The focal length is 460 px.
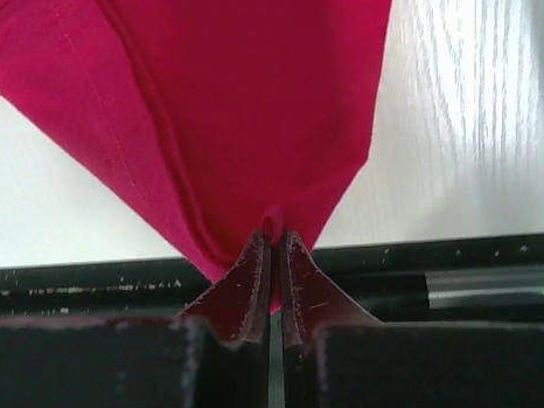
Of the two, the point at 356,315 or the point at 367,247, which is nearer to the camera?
the point at 356,315

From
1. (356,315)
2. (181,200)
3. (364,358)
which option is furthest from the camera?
(181,200)

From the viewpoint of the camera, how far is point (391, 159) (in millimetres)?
231

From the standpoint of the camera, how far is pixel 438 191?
0.764 ft

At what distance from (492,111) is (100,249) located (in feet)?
0.771

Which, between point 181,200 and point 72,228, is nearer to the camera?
point 181,200

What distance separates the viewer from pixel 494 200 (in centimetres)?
22.9

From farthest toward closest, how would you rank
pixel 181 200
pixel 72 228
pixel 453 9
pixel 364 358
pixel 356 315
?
pixel 72 228, pixel 181 200, pixel 453 9, pixel 356 315, pixel 364 358

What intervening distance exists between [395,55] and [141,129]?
128 millimetres

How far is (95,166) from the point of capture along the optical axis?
248 millimetres

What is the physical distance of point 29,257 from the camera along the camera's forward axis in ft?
0.992

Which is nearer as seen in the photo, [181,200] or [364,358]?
[364,358]

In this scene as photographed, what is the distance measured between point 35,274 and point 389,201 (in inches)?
9.23

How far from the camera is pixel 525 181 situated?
0.223 meters

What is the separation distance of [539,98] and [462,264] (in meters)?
0.094

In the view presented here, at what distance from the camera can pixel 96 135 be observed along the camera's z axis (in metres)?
0.238

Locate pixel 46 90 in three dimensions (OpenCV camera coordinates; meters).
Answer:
(-0.116, -0.058, 0.233)

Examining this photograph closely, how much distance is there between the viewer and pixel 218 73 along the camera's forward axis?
21.6 cm

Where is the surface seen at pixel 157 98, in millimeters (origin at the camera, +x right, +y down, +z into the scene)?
(-57, -52, 224)

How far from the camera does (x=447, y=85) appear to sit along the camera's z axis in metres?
0.211

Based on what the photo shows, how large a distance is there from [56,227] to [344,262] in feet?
0.586

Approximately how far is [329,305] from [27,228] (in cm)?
26.5

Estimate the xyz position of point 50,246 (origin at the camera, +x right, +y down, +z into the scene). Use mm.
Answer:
(-142, 26, 294)
